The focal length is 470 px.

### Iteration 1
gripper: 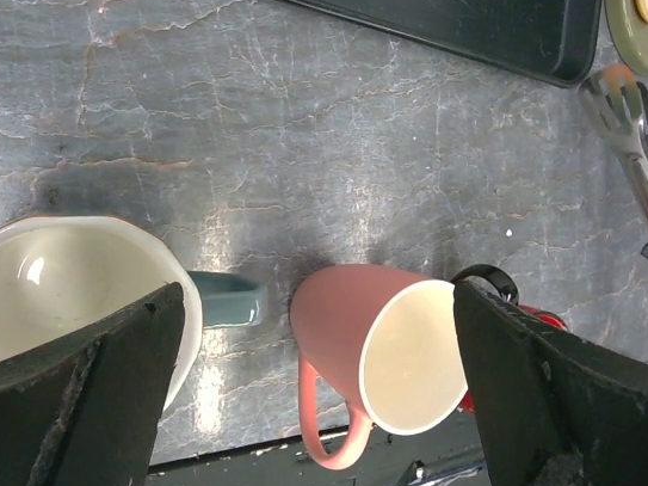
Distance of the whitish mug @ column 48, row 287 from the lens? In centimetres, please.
24 cm
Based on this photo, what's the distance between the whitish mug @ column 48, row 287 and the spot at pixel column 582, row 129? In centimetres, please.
47 cm

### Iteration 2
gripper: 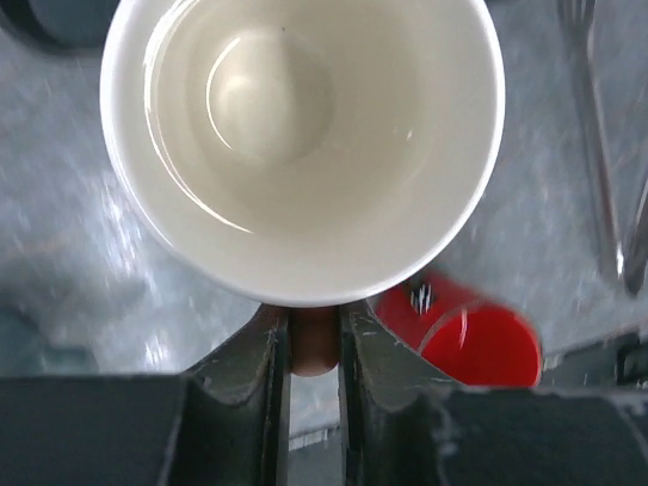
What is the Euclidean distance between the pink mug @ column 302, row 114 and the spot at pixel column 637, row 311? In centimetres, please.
40 cm

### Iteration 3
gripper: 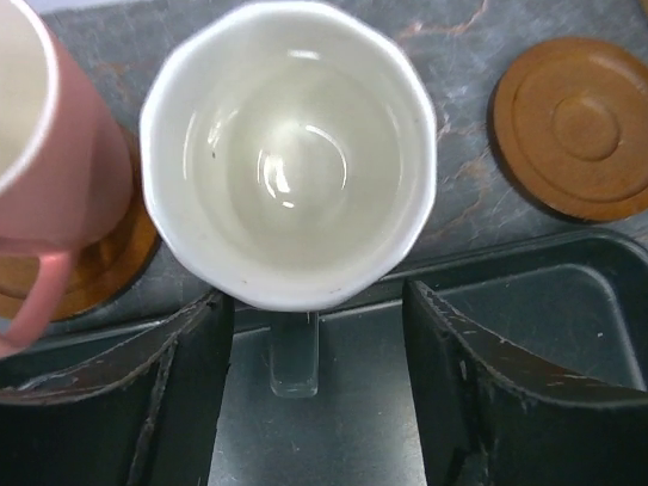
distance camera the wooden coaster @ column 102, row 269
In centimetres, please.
22 cm
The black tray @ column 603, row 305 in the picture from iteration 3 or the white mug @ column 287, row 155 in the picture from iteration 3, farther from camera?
the black tray
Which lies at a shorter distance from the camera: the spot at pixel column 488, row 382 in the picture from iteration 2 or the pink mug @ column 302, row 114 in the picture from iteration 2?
the pink mug @ column 302, row 114 in the picture from iteration 2

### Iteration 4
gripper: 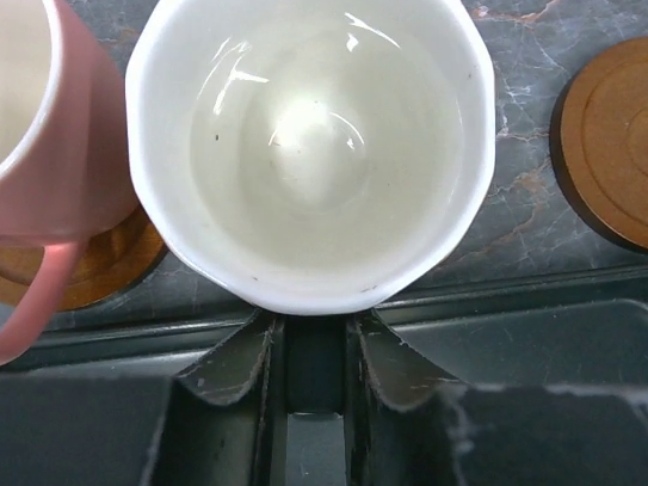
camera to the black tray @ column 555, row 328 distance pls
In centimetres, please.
22 cm
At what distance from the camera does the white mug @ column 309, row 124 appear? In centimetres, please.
16 cm
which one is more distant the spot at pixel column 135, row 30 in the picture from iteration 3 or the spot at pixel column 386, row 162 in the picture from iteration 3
the spot at pixel column 135, row 30 in the picture from iteration 3
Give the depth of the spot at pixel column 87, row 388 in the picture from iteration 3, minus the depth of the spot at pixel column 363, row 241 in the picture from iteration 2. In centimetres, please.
-5 cm

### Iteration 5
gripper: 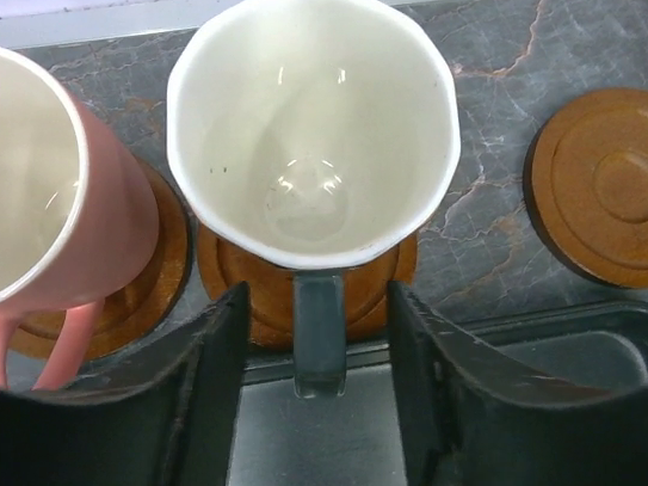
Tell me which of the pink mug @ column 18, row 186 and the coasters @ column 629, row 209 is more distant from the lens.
the coasters
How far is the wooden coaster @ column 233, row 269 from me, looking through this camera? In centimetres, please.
23 cm

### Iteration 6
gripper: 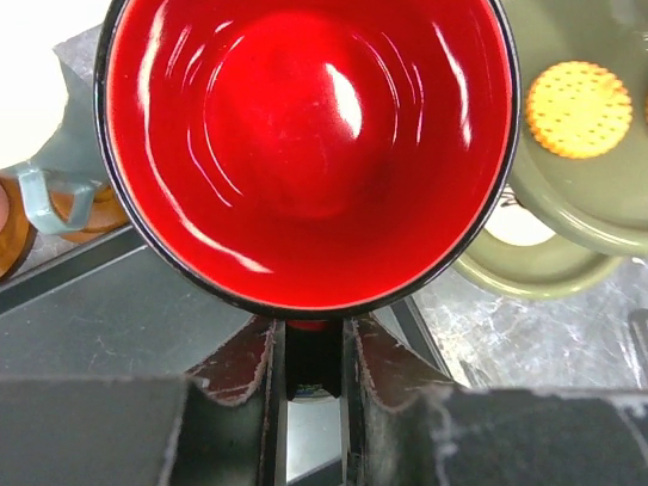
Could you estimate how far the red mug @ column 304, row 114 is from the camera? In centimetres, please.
12 cm
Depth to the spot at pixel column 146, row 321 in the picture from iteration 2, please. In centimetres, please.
31 cm
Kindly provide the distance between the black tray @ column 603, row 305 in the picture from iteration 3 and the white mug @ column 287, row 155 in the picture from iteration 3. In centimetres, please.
20 cm
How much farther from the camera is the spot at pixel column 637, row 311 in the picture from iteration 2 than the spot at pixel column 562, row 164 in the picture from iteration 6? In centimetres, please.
18 cm
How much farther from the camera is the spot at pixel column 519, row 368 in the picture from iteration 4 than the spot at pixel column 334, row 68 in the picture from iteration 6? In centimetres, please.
9 cm
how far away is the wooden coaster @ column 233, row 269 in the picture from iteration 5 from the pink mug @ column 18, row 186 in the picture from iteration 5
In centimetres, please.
10 cm
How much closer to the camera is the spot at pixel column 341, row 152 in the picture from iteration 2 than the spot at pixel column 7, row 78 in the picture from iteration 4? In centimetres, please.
4 cm
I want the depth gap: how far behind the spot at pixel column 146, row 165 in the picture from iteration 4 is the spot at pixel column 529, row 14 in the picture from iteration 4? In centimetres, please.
13 cm
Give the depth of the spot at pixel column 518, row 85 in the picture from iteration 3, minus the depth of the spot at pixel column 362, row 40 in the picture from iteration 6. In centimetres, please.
14 cm
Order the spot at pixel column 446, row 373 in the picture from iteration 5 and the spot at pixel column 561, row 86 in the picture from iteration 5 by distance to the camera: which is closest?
the spot at pixel column 446, row 373 in the picture from iteration 5
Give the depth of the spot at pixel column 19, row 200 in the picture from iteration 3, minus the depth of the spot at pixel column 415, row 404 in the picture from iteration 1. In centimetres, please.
-12 cm
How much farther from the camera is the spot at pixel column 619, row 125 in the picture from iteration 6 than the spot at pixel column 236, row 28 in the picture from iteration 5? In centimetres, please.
9 cm
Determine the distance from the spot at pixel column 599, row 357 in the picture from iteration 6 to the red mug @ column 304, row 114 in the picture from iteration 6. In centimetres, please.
33 cm
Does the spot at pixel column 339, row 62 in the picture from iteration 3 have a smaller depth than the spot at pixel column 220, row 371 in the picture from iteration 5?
no
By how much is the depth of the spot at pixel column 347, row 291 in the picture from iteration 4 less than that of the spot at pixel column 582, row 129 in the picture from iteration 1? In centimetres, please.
34 cm
